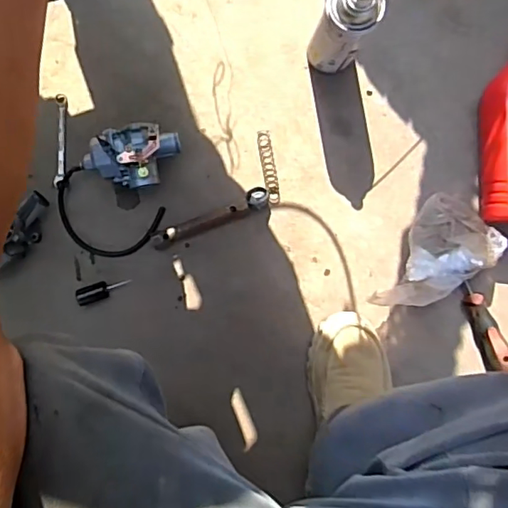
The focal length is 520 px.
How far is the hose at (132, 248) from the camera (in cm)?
72.6
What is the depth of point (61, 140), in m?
0.733
